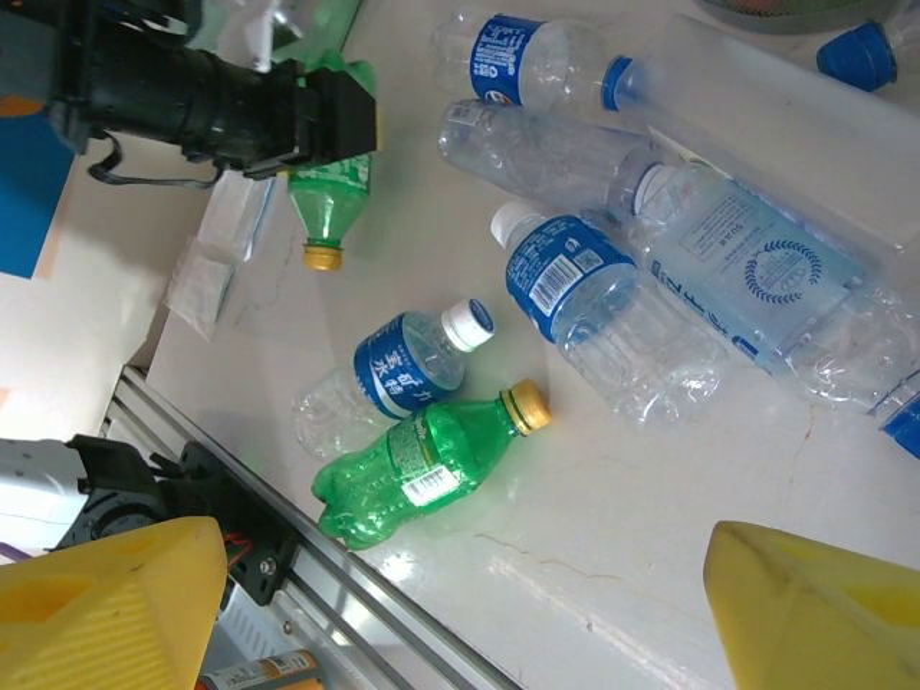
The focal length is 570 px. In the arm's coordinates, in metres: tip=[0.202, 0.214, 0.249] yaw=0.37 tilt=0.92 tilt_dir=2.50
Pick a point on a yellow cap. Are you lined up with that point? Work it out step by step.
Yellow cap: at (525, 403)
Spot straight below the gripper: (738, 519)
Gap right in the picture ≈ -0.103 m
Gap up in the picture ≈ 0.064 m
Picture right, in the arm's axes = (cos(yaw), sin(yaw)) = (cos(0.37), sin(0.37)) = (0.932, 0.362)
Picture up, in the arm's axes = (-sin(yaw), cos(yaw)) = (-0.362, 0.932)
Move = gap right * picture right + gap up * picture up = -0.103 * (0.932, 0.362) + 0.064 * (-0.362, 0.932) = (-0.119, 0.022) m
Target = tip + move = (0.202, 0.214) + (-0.119, 0.022) = (0.083, 0.236) m
Distance to move = sqrt((-0.119)^2 + 0.022^2) = 0.121 m
Lined up (within 0.02 m)? 0.121 >= 0.02, so no
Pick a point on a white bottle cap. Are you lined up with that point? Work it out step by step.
White bottle cap: at (467, 324)
Spot straight below the gripper: (738, 519)
Gap right in the picture ≈ -0.132 m
Gap up in the picture ≈ 0.114 m
Picture right, in the arm's axes = (cos(yaw), sin(yaw)) = (cos(0.37), sin(0.37)) = (0.932, 0.362)
Picture up, in the arm's axes = (-sin(yaw), cos(yaw)) = (-0.362, 0.932)
Move = gap right * picture right + gap up * picture up = -0.132 * (0.932, 0.362) + 0.114 * (-0.362, 0.932) = (-0.164, 0.058) m
Target = tip + move = (0.202, 0.214) + (-0.164, 0.058) = (0.038, 0.272) m
Distance to move = sqrt((-0.164)^2 + 0.058^2) = 0.174 m
Lined up (within 0.02 m)? 0.174 >= 0.02, so no
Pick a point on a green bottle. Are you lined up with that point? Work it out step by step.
Green bottle: at (442, 452)
Spot straight below the gripper: (738, 519)
Gap right in the picture ≈ -0.146 m
Gap up in the picture ≈ 0.036 m
Picture right, in the arm's axes = (cos(yaw), sin(yaw)) = (cos(0.37), sin(0.37)) = (0.932, 0.362)
Picture up, in the arm's axes = (-sin(yaw), cos(yaw)) = (-0.362, 0.932)
Move = gap right * picture right + gap up * picture up = -0.146 * (0.932, 0.362) + 0.036 * (-0.362, 0.932) = (-0.149, -0.019) m
Target = tip + move = (0.202, 0.214) + (-0.149, -0.019) = (0.053, 0.195) m
Distance to move = sqrt((-0.149)^2 + (-0.019)^2) = 0.150 m
Lined up (within 0.02 m)? 0.150 >= 0.02, so no
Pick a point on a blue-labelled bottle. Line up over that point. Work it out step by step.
Blue-labelled bottle: at (407, 367)
Spot straight below the gripper: (738, 519)
Gap right in the picture ≈ -0.168 m
Gap up in the picture ≈ 0.089 m
Picture right, in the arm's axes = (cos(yaw), sin(yaw)) = (cos(0.37), sin(0.37)) = (0.932, 0.362)
Picture up, in the arm's axes = (-sin(yaw), cos(yaw)) = (-0.362, 0.932)
Move = gap right * picture right + gap up * picture up = -0.168 * (0.932, 0.362) + 0.089 * (-0.362, 0.932) = (-0.189, 0.022) m
Target = tip + move = (0.202, 0.214) + (-0.189, 0.022) = (0.013, 0.236) m
Distance to move = sqrt((-0.189)^2 + 0.022^2) = 0.190 m
Lined up already (within 0.02 m)? 0.190 >= 0.02, so no
